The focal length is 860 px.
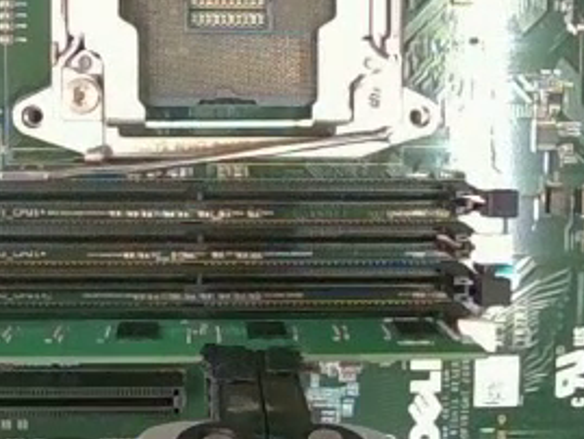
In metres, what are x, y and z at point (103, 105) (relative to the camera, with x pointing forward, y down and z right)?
(0.197, -0.027, -0.045)

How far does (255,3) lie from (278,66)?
0.63 inches

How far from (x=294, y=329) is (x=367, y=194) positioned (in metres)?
0.04

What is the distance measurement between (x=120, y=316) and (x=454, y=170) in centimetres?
9.0

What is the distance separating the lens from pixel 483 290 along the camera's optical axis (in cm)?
20.5

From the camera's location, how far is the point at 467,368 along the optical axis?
0.738 ft

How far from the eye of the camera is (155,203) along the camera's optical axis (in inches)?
8.08

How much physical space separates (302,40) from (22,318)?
9.5 cm

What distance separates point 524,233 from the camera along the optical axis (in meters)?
0.22

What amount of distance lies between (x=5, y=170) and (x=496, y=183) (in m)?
0.12

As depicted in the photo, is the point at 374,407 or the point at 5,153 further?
the point at 374,407

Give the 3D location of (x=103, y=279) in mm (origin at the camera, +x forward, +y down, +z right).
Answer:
(209, 14, -46)

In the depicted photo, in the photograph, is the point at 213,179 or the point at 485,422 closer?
the point at 213,179

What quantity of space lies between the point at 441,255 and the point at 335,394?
44 millimetres

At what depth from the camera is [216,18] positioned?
0.20 meters

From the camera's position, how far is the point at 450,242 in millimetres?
212

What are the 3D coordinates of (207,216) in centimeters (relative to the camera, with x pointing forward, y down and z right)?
(20.9, -0.1, -2.1)

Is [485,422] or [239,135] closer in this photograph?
[239,135]

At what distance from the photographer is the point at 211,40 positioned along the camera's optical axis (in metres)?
0.20

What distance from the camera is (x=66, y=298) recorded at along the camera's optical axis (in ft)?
0.69

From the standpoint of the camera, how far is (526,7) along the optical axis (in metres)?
0.21
